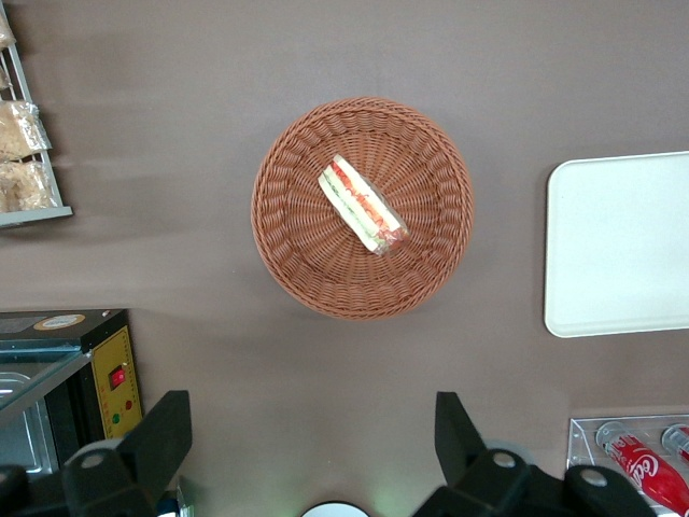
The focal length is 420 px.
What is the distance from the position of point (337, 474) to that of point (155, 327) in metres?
0.384

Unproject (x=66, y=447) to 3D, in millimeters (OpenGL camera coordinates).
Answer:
(-364, -237, -538)

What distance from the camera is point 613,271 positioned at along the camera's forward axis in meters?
0.622

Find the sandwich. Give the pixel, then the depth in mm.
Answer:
[363, 206], 506 mm

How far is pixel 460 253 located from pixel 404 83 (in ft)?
0.800

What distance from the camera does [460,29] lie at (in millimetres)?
553

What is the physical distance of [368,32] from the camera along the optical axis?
55.4 centimetres

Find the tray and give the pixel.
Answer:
(618, 242)

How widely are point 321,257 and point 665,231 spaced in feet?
1.663

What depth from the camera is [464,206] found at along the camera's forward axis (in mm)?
546

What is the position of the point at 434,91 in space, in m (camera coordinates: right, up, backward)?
(0.119, 0.237, -0.570)

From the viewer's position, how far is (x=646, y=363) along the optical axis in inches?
25.84

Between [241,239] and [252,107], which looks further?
[241,239]

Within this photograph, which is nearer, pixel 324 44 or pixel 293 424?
pixel 324 44

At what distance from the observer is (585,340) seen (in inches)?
25.52

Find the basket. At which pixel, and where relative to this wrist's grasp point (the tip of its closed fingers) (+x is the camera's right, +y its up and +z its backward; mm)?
(291,248), offset (-69, 75, -437)

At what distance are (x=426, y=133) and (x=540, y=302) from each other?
0.315m

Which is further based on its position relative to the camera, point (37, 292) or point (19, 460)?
point (37, 292)

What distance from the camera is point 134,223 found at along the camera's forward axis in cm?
61.1

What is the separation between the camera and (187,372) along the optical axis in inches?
26.05
